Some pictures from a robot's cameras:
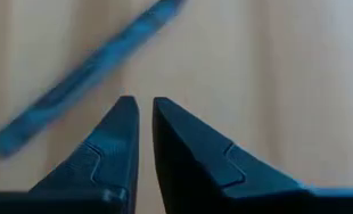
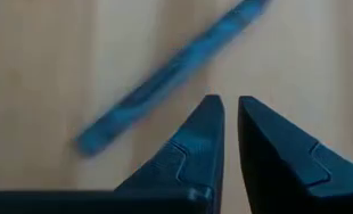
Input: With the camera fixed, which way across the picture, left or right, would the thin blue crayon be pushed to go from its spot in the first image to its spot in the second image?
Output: right
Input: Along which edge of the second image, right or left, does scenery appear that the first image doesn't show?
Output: left
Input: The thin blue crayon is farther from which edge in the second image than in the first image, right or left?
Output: left
